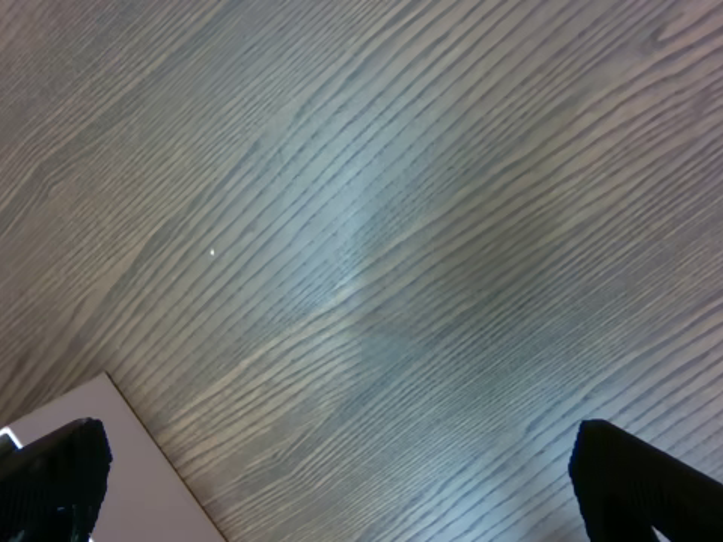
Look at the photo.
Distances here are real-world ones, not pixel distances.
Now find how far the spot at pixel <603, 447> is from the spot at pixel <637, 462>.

The distance separating the spot at pixel <637, 462> and the spot at pixel <603, 447> is roughly 1.0 centimeters.

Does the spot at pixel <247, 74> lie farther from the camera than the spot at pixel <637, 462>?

Yep.

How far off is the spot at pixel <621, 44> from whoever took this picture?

The camera depth at the spot at pixel <621, 44> is 32.5 centimeters.

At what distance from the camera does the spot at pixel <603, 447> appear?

The picture puts the spot at pixel <603, 447> at a depth of 8.6 centimeters.

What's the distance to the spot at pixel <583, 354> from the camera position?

The spot at pixel <583, 354> appears at a camera distance of 35.3 centimeters.

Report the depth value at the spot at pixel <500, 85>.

The spot at pixel <500, 85> sits 33.4 centimeters from the camera.

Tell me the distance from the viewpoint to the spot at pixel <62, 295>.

From the lens, the spot at pixel <62, 295> is about 38.1 centimeters away.

